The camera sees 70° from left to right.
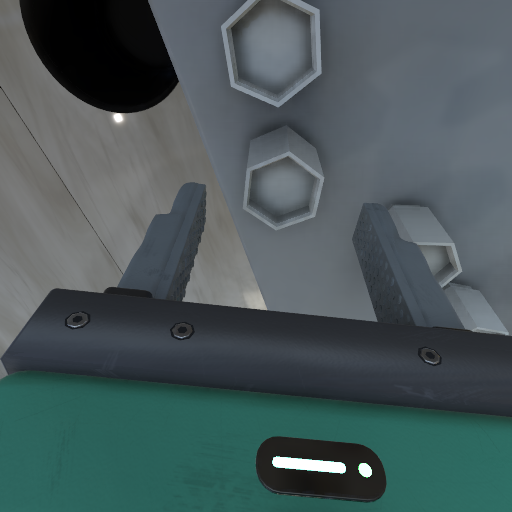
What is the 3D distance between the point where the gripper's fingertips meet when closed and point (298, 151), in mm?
34

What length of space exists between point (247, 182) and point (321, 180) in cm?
3.5

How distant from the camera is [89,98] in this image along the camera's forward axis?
63.3 cm

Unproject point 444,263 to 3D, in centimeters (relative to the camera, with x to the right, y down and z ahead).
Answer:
(10.9, 0.4, 21.1)

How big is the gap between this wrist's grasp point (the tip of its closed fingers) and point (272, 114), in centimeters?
7.2

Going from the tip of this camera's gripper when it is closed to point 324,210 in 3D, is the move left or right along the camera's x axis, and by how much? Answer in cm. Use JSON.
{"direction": "right", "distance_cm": 3.3}

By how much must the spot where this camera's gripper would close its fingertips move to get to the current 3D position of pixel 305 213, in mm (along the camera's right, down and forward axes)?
(14, -2, 23)

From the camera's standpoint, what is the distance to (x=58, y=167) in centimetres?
99.6

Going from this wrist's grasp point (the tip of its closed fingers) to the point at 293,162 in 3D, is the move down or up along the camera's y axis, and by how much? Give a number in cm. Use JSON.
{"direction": "up", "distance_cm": 2.6}

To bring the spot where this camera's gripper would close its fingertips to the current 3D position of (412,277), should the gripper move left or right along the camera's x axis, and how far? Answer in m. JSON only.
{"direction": "right", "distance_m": 0.038}

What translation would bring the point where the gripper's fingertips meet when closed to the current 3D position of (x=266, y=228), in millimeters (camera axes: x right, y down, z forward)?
(-5, 1, 84)

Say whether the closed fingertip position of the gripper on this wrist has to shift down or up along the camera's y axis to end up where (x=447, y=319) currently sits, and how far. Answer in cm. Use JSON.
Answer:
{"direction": "down", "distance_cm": 3.7}

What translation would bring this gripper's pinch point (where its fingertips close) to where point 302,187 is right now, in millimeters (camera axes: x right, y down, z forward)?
(12, -15, 22)

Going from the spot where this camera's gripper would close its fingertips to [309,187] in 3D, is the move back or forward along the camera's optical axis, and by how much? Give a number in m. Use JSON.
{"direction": "forward", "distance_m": 0.022}

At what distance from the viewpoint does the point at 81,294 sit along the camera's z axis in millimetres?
78

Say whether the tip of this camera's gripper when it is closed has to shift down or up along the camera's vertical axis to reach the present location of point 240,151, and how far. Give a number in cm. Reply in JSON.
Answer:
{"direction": "up", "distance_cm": 4.3}

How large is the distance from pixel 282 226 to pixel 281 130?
5.2cm

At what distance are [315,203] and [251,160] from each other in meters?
0.038

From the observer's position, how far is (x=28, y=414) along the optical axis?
0.181 feet

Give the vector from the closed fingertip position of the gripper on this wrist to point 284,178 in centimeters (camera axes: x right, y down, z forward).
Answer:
(0.3, -1.9, 1.9)
